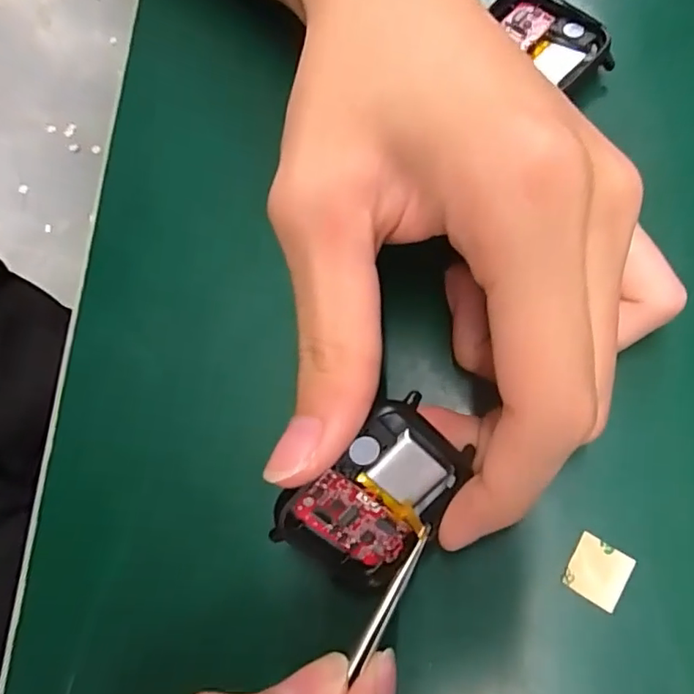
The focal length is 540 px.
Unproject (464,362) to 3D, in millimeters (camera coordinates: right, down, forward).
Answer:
(35, 5, 152)

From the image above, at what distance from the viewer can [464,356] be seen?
151 millimetres

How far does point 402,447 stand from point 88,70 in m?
1.400

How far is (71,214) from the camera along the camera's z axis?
119.9 centimetres

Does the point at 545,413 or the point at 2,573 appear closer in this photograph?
the point at 545,413

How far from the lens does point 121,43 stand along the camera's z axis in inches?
51.79

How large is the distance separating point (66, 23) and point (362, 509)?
1499 mm

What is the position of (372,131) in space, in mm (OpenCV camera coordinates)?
(7, -47, 123)

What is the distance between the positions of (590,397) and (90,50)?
57.32 inches

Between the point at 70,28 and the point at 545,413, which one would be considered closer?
the point at 545,413

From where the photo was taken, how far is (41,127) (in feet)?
4.145

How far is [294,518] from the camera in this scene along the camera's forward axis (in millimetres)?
131

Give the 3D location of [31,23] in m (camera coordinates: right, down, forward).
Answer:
(-0.668, -0.700, 1.331)

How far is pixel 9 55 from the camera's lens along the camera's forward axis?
1337mm

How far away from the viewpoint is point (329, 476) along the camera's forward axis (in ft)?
0.427

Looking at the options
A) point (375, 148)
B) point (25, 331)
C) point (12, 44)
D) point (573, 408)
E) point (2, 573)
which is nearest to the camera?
point (573, 408)

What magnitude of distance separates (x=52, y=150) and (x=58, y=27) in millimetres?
295

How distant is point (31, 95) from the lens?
1.287 meters

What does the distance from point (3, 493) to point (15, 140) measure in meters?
1.169

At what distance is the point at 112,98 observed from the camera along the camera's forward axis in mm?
1215

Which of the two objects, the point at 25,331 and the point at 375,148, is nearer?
the point at 375,148

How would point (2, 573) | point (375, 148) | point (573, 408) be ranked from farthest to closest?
1. point (2, 573)
2. point (375, 148)
3. point (573, 408)

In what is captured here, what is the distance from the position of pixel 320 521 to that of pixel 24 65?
1512 millimetres
